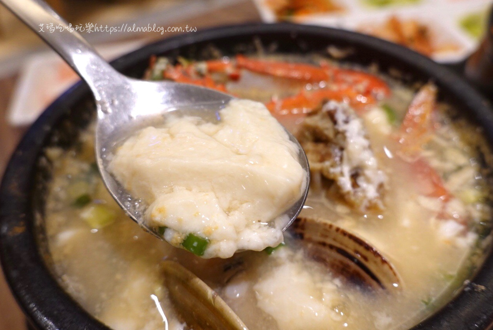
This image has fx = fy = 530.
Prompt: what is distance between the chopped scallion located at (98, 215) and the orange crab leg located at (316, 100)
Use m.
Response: I'd say 0.096 m.

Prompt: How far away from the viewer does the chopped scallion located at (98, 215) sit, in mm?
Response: Looks like 183 mm.

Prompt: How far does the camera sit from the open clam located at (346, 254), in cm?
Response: About 16.2 cm.

